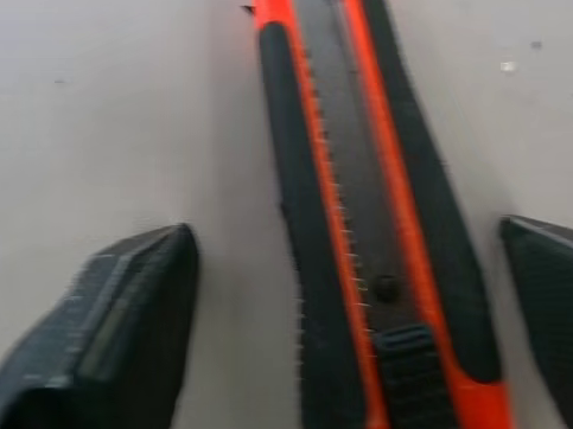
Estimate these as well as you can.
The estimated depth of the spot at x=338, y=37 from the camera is 0.099 m.
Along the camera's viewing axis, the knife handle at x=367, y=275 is 0.084 m out.
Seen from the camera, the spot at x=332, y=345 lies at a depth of 0.077 m.
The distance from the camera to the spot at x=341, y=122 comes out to 0.094 m.
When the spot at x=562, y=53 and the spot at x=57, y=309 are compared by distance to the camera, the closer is the spot at x=57, y=309.
